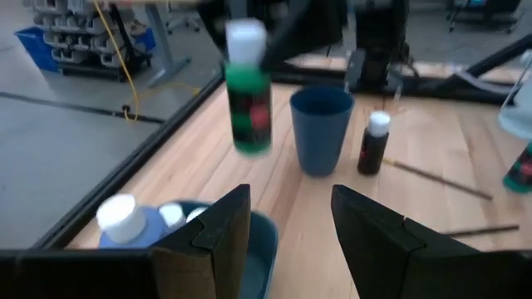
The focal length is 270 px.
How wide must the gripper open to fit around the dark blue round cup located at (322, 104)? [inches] It's about 2.7 inches across.
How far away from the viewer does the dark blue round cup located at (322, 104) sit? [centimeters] Approximately 39.7 centimeters.
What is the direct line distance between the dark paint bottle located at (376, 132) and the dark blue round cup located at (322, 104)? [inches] That's roughly 3.4 inches.
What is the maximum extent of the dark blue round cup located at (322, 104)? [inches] Probably 5.3 inches.
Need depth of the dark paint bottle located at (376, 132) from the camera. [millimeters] Roughly 365 millimeters from the viewpoint.
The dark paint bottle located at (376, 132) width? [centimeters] 3.2 centimeters or so.
